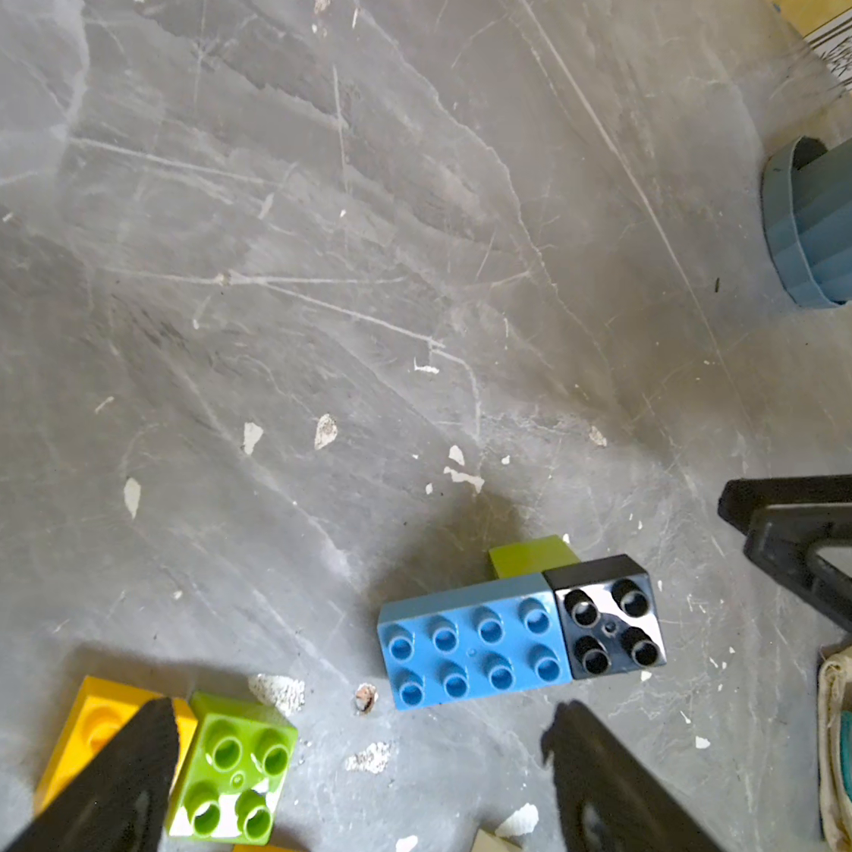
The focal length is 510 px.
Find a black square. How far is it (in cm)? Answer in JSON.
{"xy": [608, 627], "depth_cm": 17.7}
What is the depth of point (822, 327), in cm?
45.3
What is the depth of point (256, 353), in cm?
18.6
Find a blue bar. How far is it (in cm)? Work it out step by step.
Pixel: (470, 649)
Endpoints: (386, 661), (560, 625)
Apparent size = sqrt((560 - 386)**2 + (661 - 625)**2) = 178 px
Real size ~ 6.1 cm
Distance = focal length * real size / apparent size = 510 * 6.1 / 178 = 17.5 cm
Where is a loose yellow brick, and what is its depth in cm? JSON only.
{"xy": [96, 725], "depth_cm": 13.5}
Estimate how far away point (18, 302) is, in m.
0.150
